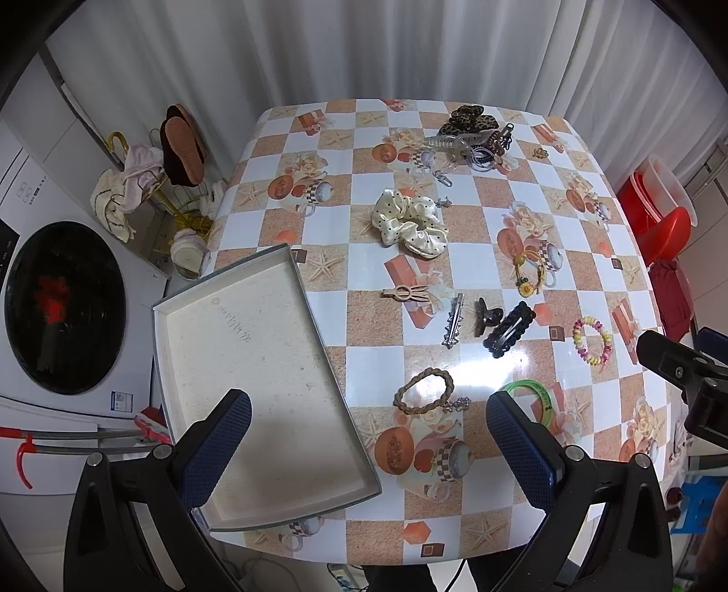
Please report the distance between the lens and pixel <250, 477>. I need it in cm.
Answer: 25.8
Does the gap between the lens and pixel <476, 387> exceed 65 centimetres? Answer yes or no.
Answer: no
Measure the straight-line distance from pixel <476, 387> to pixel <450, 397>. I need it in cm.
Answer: 3.2
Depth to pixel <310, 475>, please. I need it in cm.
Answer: 26.1
